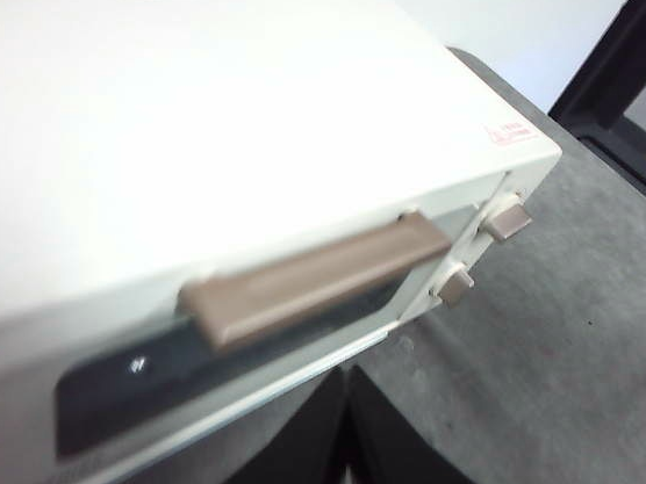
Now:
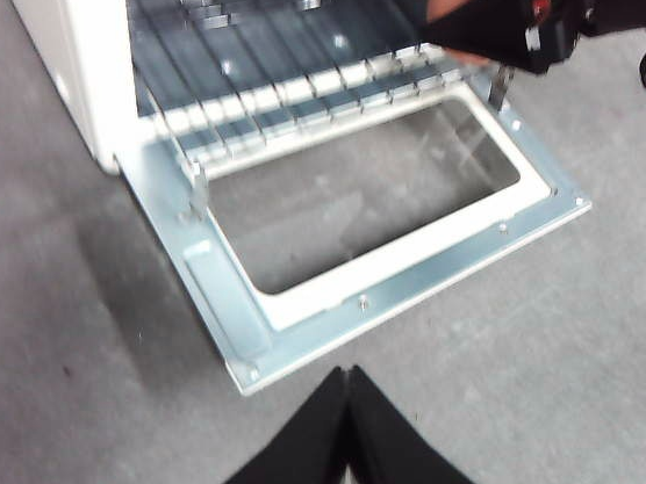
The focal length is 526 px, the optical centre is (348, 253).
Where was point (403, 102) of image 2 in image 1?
hidden
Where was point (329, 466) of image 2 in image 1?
on the gripper
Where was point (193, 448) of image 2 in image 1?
out of view
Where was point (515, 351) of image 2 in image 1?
out of view
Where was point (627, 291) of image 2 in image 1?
out of view
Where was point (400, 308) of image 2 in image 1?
out of view
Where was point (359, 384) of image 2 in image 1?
on the gripper
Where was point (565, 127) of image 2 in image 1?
[501, 375]
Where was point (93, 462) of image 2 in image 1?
out of view
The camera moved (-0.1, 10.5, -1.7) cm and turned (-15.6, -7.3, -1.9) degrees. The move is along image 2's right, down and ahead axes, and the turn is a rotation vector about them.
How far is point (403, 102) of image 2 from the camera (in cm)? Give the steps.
Match in image 1: hidden, so can't triangulate
Depth ≈ 41.6 cm
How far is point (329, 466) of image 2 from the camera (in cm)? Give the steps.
Match in image 1: it moves with the camera, so can't triangulate
Depth ≈ 9.2 cm
